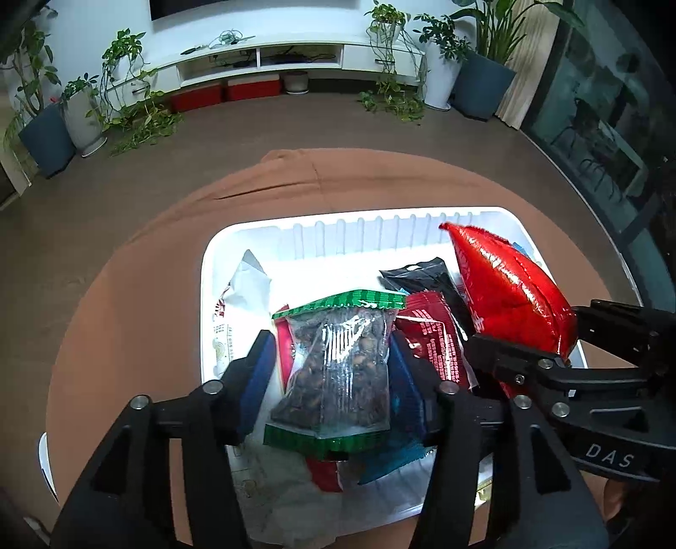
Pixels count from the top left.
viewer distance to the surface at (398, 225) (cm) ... 16.8
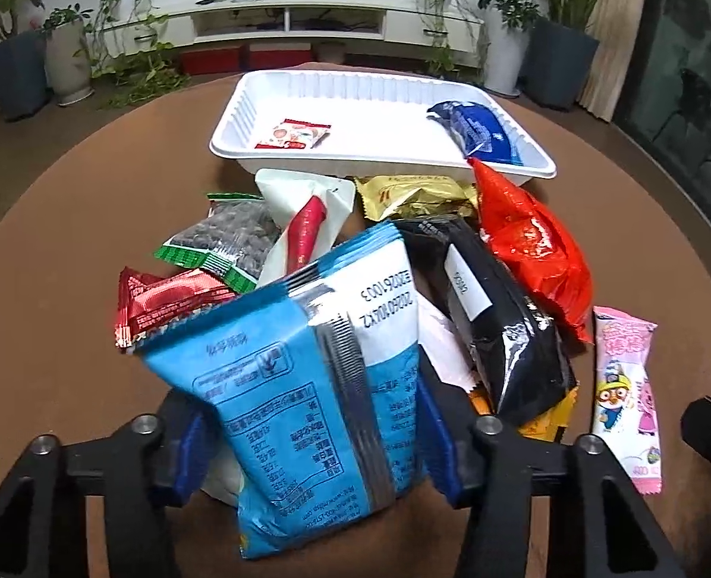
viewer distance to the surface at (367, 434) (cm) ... 9.7
